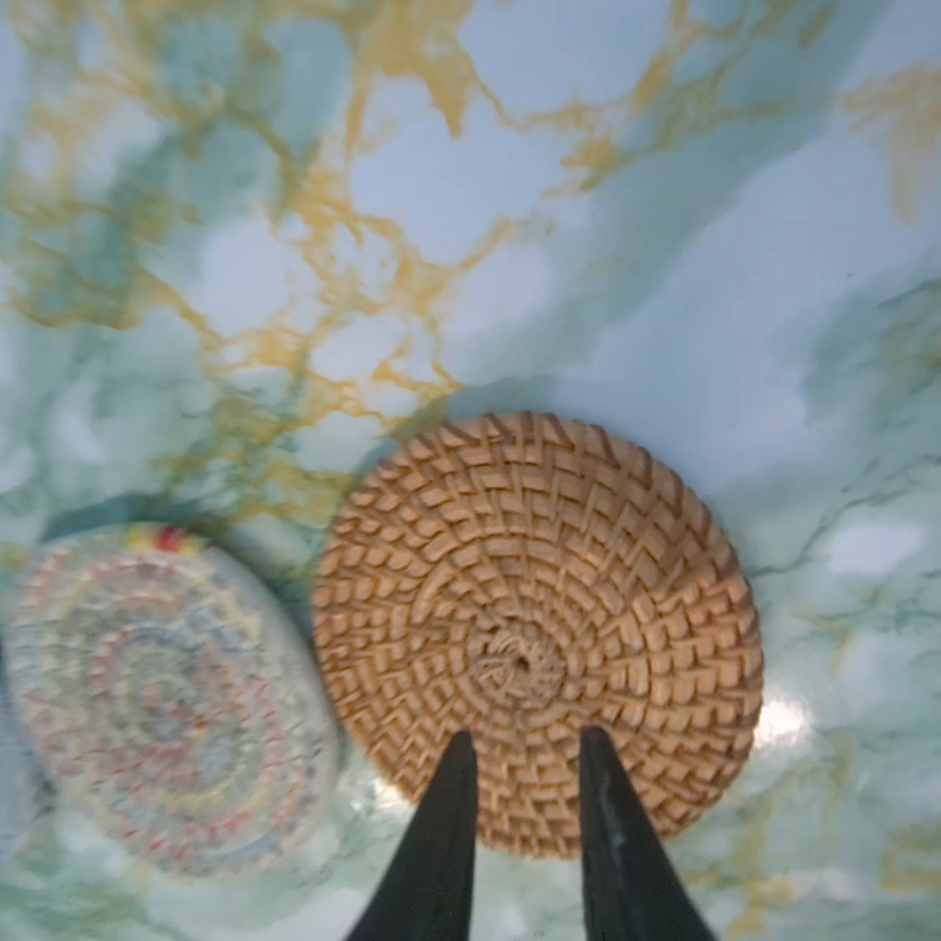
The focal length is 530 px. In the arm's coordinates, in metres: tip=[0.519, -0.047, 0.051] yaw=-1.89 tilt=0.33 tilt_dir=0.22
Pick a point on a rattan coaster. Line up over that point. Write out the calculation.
Rattan coaster: pixel (532, 590)
Where the gripper would land: (514, 760)
Offset right in the image ≈ 0.000 m
Offset up in the image ≈ 0.020 m
Image right, in the arm's axes = (cos(yaw), sin(yaw)) = (cos(-1.89), sin(-1.89)) = (-0.314, -0.949)
Image up, in the arm's axes = (-sin(yaw), cos(yaw)) = (0.949, -0.314)
Move = offset right × image right + offset up × image up = 0.000 × (-0.314, -0.949) + 0.020 × (0.949, -0.314) = (0.019, -0.006) m
Target = tip + move = (0.519, -0.047) + (0.019, -0.006) = (0.538, -0.053) m
Length of the move = √(0.019² + (-0.006)²) = 0.01992 m
Lined up before moving (within 0.02 m)? 0.01992 < 0.02, so yes
